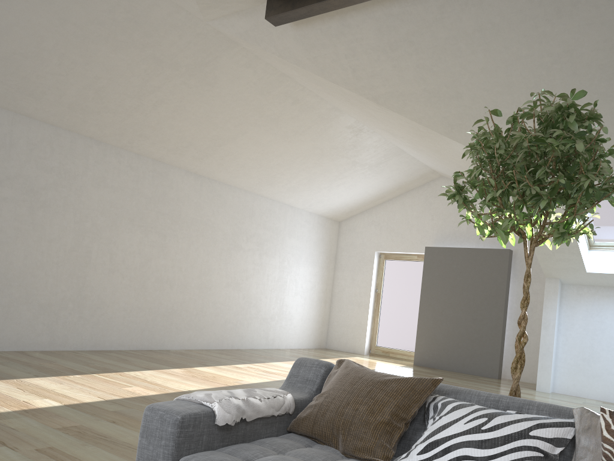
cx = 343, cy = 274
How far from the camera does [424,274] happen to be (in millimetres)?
10058

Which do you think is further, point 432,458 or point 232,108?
point 232,108

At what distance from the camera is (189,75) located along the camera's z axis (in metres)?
6.18

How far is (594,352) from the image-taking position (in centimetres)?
780

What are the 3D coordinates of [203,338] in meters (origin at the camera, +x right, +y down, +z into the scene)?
(-2.29, 1.04, 8.70)

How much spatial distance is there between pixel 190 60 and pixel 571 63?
396 cm

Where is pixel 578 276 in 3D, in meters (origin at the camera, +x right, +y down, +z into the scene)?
(3.43, 0.03, 7.79)

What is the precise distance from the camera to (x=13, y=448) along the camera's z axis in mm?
2882

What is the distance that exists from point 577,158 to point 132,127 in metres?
6.17

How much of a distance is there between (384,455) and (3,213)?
6.04 meters

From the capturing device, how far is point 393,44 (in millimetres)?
4952

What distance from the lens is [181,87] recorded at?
6.36 m

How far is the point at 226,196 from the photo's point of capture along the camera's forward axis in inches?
352

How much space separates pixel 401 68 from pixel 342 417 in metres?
4.10

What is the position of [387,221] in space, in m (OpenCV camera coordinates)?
(0.89, -1.09, 11.01)

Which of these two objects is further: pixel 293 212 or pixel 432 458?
pixel 293 212

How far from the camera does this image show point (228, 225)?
8.99m

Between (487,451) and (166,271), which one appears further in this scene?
(166,271)

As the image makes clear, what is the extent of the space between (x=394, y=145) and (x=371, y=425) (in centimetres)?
741

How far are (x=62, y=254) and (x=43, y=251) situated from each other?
0.23 metres

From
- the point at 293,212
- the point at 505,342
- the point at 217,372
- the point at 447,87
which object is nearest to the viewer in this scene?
the point at 447,87

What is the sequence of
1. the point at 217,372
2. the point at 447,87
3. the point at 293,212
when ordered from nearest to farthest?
the point at 447,87 → the point at 217,372 → the point at 293,212

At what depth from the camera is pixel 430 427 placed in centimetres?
188
